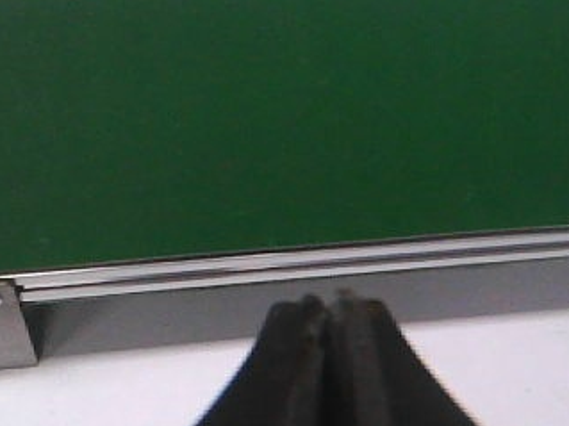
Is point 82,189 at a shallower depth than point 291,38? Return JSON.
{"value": true}

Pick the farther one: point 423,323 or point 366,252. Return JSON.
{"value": "point 423,323"}

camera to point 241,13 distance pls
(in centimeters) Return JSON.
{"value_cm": 39.4}

